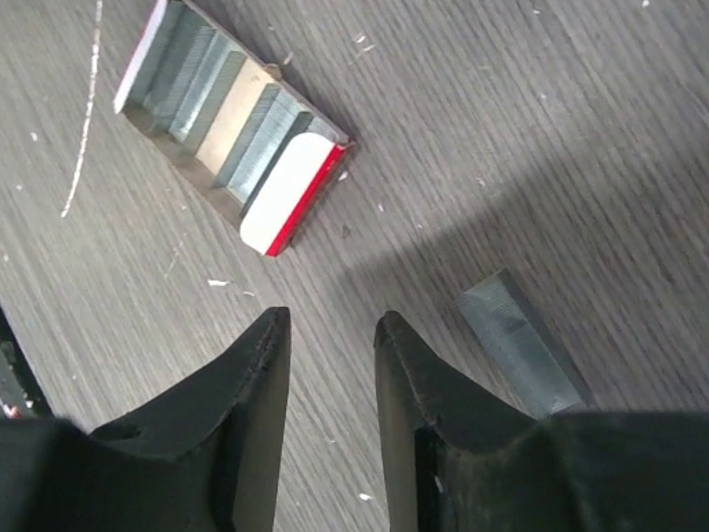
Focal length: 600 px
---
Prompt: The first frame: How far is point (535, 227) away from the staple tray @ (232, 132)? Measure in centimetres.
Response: 8.3 centimetres.

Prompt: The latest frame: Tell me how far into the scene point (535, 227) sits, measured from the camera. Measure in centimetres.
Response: 13.9 centimetres.

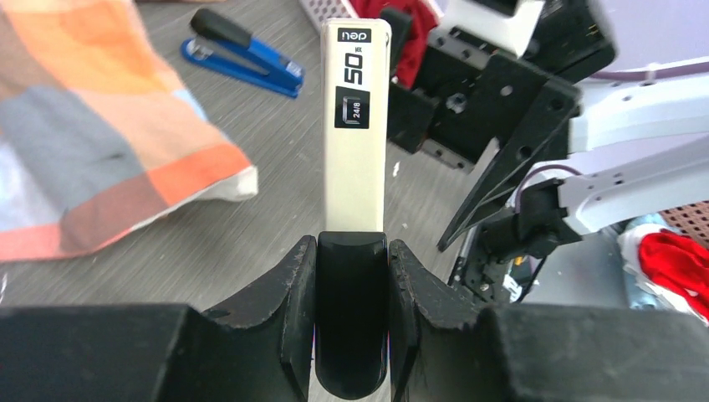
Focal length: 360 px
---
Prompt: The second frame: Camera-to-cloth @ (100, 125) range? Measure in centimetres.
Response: 29.2 centimetres.

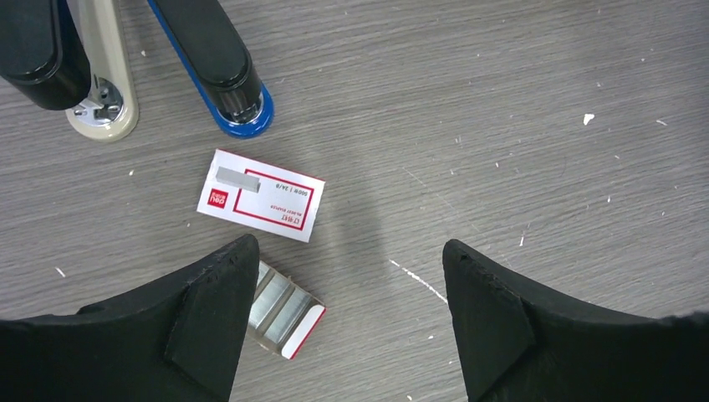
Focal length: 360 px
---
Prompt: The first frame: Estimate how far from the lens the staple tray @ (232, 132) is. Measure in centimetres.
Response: 16.1 centimetres.

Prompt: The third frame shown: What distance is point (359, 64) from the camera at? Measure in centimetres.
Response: 23.9 centimetres.

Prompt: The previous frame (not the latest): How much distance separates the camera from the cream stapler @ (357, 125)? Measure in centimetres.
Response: 12.7 centimetres.

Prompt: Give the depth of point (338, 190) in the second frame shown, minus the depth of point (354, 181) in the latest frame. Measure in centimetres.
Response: -10.8 centimetres.

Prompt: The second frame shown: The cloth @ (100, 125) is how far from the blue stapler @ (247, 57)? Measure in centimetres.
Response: 20.3 centimetres.

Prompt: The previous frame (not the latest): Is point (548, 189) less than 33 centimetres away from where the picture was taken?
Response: No.

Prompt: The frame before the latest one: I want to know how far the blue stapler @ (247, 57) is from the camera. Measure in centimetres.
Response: 44.1 centimetres.

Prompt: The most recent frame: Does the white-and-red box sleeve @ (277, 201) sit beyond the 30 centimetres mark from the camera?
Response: No.

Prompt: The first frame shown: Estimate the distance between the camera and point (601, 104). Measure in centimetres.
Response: 12.7 centimetres.

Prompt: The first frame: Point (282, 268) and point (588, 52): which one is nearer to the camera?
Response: Point (588, 52).

